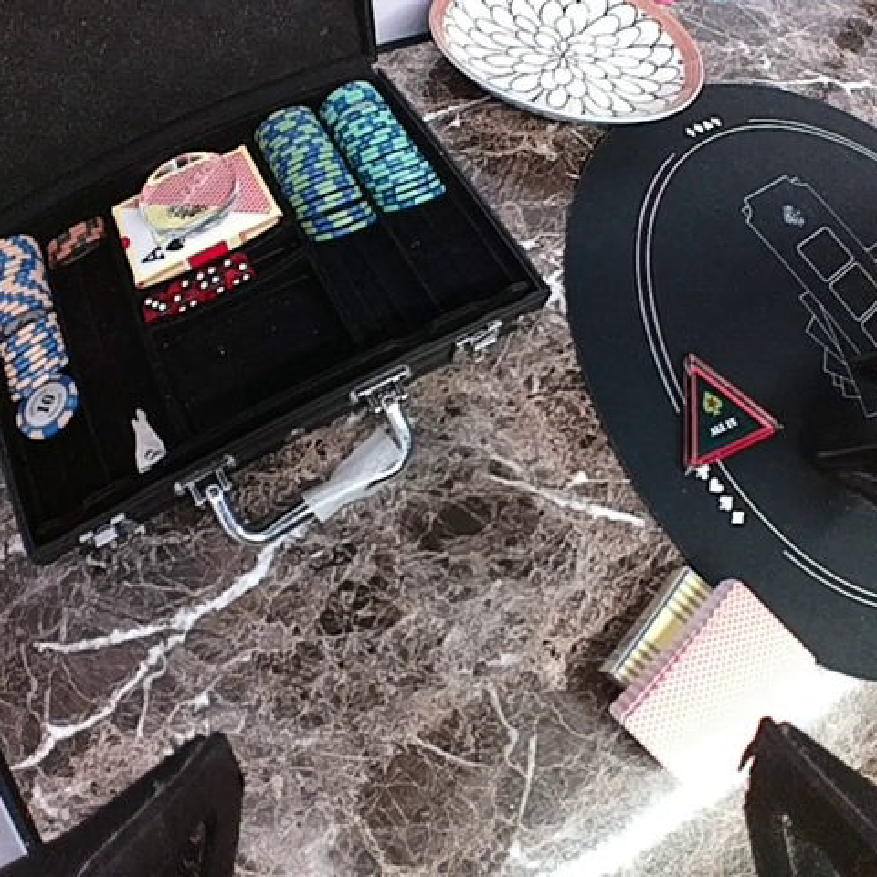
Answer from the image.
1. If the marble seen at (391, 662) were moved across to the opposite side of the gripper, which way would it go in the image, left or right?
Right
2. If the gripper moved right, as seen from its wrist camera, would that carry it toward the marble?
No
